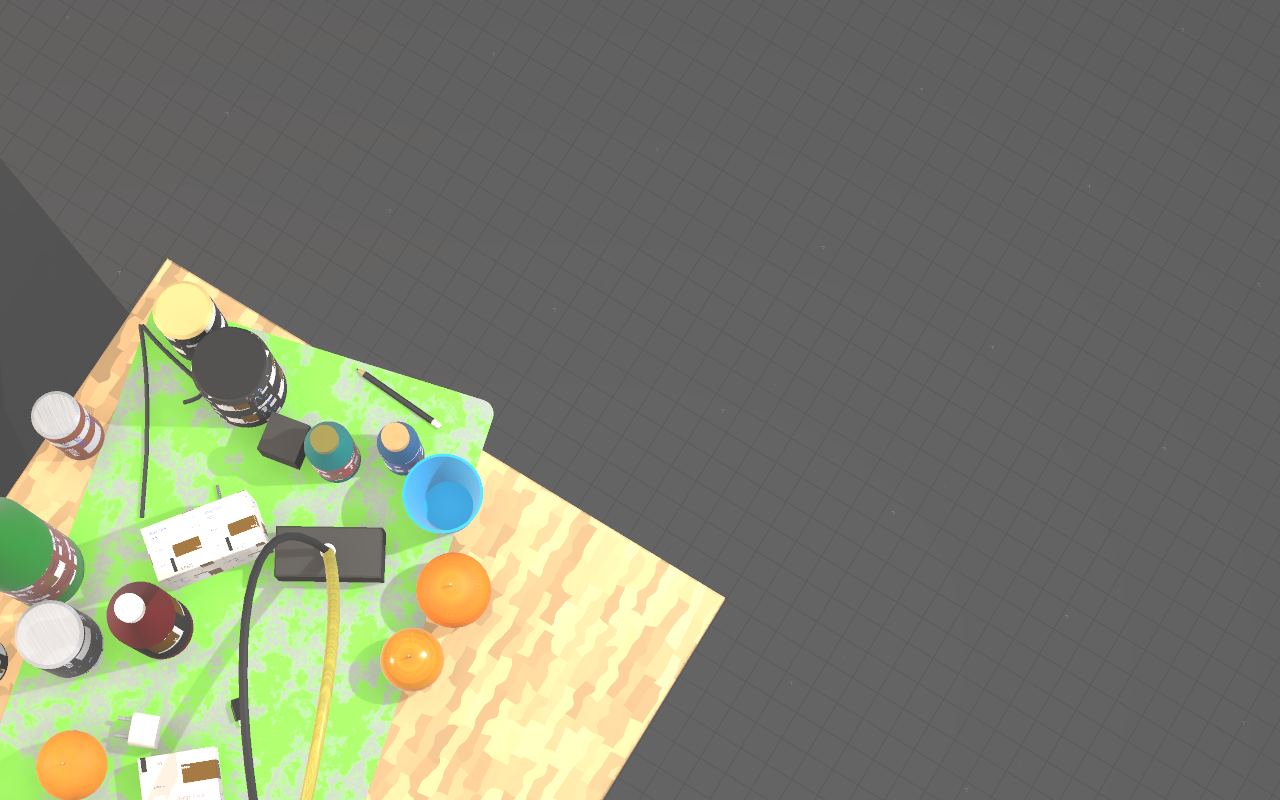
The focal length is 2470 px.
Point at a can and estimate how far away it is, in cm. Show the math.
Position in the image: (186, 315)
Endpoints: (165, 288), (203, 336)
Size in the image = sqrt((203 - 165)^2 + (336 - 288)^2) = 61 px
Physical size: about 6.9 cm
Depth = focal length * physical size / size in the image = 2470 * 6.9 / 61 = 279.4 cm
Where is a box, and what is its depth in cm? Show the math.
Position in the image: (206, 540)
Endpoints: (152, 561), (262, 520)
Size in the image = sqrt((262 - 152)^2 + (561 - 520)^2) = 117 px
Physical size: about 12.7 cm
Depth = focal length * physical size / size in the image = 2470 * 12.7 / 117 = 268.1 cm
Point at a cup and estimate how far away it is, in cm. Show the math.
Position in the image: (443, 493)
Endpoints: (403, 493), (482, 493)
Size in the image = 482 - 403 = 79 px
Physical size: about 9.0 cm
Depth = focal length * physical size / size in the image = 2470 * 9.0 / 79 = 281.4 cm
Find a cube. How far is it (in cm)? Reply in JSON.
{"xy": [284, 440], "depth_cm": 274.2}
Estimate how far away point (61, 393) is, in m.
2.663
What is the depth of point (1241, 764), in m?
3.655
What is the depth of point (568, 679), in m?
2.735
